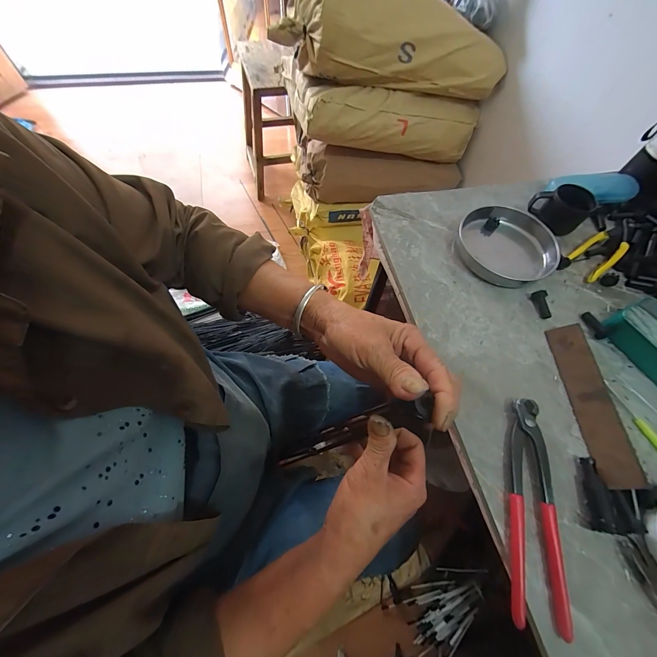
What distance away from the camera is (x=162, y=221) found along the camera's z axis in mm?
267

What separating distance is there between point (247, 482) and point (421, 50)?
3.855 ft

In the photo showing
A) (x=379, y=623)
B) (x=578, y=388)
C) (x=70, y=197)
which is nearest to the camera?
(x=70, y=197)

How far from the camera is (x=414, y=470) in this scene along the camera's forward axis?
251 mm

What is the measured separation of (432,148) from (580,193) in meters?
0.76

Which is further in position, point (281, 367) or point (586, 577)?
point (281, 367)

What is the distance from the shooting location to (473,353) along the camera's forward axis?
37.4 centimetres

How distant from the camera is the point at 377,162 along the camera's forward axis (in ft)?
3.60

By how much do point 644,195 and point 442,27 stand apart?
0.75 m

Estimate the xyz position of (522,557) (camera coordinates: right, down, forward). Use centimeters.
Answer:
(18.0, 21.3, 27.5)

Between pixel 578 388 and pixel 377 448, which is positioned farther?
pixel 578 388

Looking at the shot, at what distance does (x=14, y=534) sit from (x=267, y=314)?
224 millimetres

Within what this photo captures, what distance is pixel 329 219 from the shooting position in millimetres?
1219

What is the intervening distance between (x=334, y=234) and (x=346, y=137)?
0.42m

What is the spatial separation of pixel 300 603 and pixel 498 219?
53.3 centimetres

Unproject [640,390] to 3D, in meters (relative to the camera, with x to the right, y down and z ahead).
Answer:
(0.388, 0.077, 0.368)

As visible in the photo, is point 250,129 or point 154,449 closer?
point 154,449

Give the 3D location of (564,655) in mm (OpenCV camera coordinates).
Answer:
(200, 276, 251)

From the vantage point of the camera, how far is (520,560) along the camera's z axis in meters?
0.27

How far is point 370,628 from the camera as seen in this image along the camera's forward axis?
0.86m

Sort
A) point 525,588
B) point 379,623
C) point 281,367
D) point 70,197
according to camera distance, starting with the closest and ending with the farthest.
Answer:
1. point 70,197
2. point 525,588
3. point 281,367
4. point 379,623

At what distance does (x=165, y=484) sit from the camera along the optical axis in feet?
0.80

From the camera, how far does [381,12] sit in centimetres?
87.4
